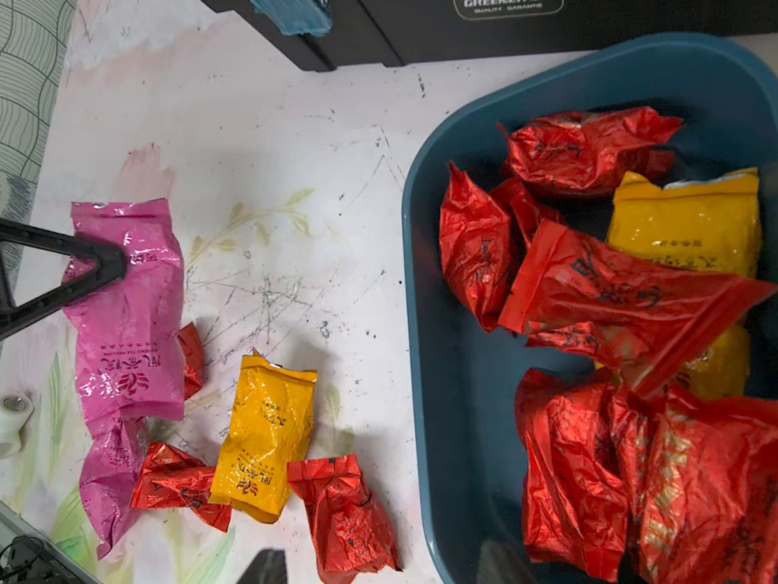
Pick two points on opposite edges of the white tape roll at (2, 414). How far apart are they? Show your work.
True size ~ 7.2 cm
Edges: (5, 394), (7, 456)
Apparent size = sqrt((7 - 5)**2 + (456 - 394)**2) = 62 px
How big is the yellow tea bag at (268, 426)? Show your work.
True size ~ 10.3 cm
Edges: (248, 514), (283, 368)
Apparent size = sqrt((283 - 248)**2 + (514 - 368)**2) = 150 px
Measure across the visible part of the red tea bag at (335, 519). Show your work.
True size ~ 4.8 cm
Edges: (309, 528), (382, 505)
Apparent size = sqrt((382 - 309)**2 + (528 - 505)**2) = 77 px
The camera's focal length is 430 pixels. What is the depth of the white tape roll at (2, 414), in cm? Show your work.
Depth = focal length * true size / apparent size = 430 * 7.2 / 62 = 49.9 cm
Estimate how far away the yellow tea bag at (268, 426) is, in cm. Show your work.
Depth = focal length * true size / apparent size = 430 * 10.3 / 150 = 29.5 cm
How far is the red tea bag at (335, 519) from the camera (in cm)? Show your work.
Depth = focal length * true size / apparent size = 430 * 4.8 / 77 = 26.8 cm
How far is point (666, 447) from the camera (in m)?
0.17
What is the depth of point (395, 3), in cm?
26.2
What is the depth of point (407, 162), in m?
0.32
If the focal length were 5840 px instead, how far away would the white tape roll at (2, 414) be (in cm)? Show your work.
Depth = focal length * true size / apparent size = 5840 * 7.2 / 62 = 678.2 cm
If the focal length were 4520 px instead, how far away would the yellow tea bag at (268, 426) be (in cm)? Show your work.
Depth = focal length * true size / apparent size = 4520 * 10.3 / 150 = 310.4 cm
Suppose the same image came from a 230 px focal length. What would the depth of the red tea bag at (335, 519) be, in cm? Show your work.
Depth = focal length * true size / apparent size = 230 * 4.8 / 77 = 14.3 cm
